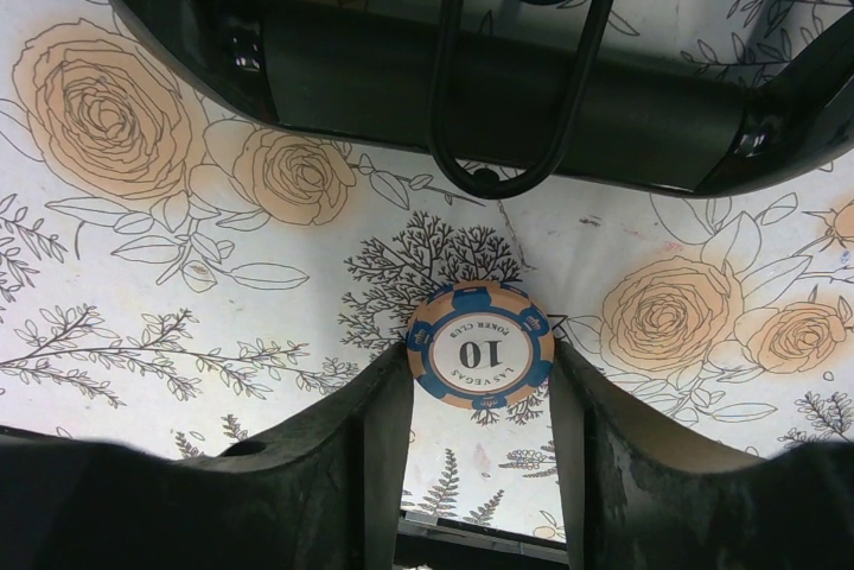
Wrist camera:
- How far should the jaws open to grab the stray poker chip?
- Something like 1.5 inches.
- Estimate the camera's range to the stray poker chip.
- The camera is 5.4 inches from the stray poker chip.
